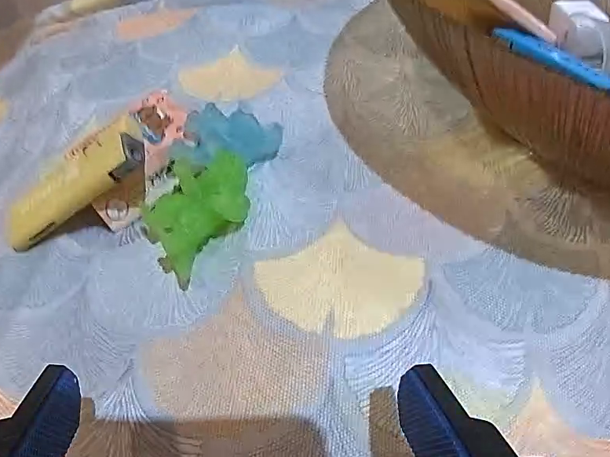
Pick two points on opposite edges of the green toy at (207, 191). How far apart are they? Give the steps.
True size ≈ 4.4 cm
Edges: (161, 244), (239, 156)
Size in pixels = √((239 − 161)² + (244 − 156)²) = 118 px
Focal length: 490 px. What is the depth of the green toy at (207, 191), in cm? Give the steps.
Distance = focal length × true size ÷ size in pixels = 490 × 4.4 ÷ 118 = 18.3 cm
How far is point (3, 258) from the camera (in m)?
0.202
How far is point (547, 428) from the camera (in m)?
0.106
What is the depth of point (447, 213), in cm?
16.3
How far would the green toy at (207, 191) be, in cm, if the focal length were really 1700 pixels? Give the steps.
Distance = focal length × true size ÷ size in pixels = 1700 × 4.4 ÷ 118 = 63.4 cm
